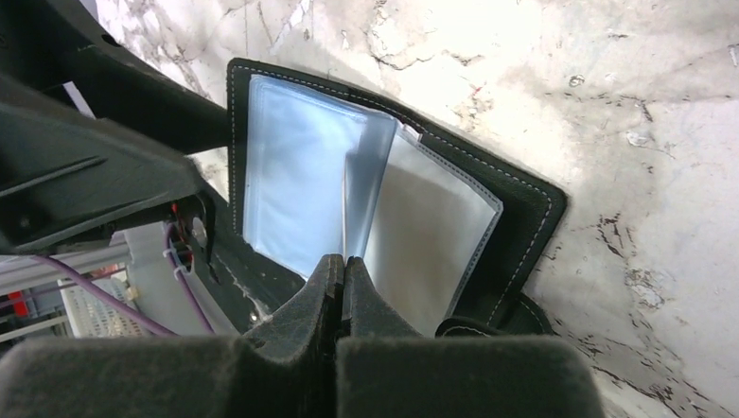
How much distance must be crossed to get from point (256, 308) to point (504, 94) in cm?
26.6

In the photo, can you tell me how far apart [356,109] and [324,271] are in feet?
0.252

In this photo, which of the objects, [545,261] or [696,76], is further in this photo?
[545,261]

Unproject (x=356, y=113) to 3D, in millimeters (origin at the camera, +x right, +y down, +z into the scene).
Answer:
(-6, -39, 170)

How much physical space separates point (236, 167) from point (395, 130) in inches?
3.66

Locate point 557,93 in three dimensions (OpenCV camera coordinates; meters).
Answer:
(0.057, -0.035, 0.125)

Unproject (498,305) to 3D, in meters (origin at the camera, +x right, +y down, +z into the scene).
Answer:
(0.048, 0.036, 0.152)

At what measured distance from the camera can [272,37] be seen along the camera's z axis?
0.230 meters

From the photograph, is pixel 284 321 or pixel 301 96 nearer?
pixel 284 321

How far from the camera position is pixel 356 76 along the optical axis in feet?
0.616

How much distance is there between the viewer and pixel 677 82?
0.339ft

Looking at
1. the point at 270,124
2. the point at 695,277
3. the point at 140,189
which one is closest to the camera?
the point at 695,277

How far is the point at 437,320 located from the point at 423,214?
4.6 cm

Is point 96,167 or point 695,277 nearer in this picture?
point 695,277

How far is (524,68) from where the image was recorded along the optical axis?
130mm

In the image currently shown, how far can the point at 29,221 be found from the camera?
0.534 ft

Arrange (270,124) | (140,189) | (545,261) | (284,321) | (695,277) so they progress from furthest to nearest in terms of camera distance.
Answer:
(270,124) → (140,189) → (545,261) → (695,277) → (284,321)

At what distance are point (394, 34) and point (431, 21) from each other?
19mm

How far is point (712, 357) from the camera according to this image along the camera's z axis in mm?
111

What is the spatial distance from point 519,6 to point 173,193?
0.465ft

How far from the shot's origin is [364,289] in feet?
0.351

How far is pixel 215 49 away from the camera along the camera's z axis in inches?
11.28

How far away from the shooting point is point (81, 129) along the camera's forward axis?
149 mm
